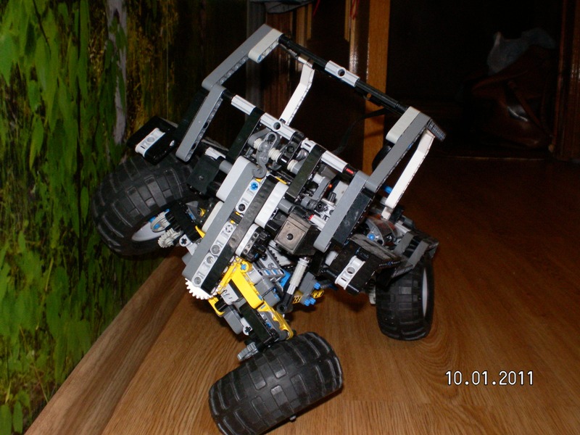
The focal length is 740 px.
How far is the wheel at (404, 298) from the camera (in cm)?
72.0
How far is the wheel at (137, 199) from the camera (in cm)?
53.5
